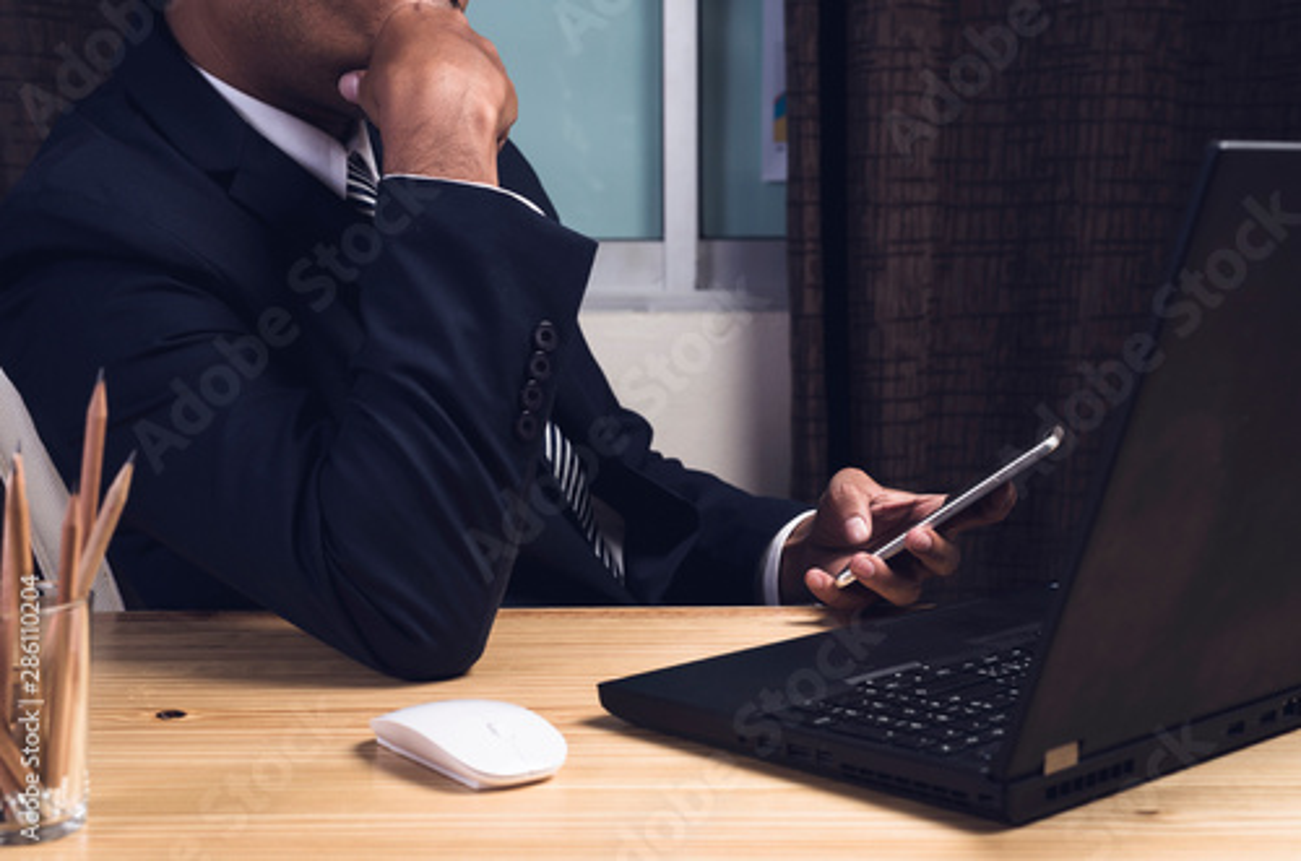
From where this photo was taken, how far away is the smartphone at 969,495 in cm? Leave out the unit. 121.7
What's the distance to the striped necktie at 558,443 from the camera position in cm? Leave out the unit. 152.7
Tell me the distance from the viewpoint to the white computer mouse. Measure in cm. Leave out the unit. 95.3
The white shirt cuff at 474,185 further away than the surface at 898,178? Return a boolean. False
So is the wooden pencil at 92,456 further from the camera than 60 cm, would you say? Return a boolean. True
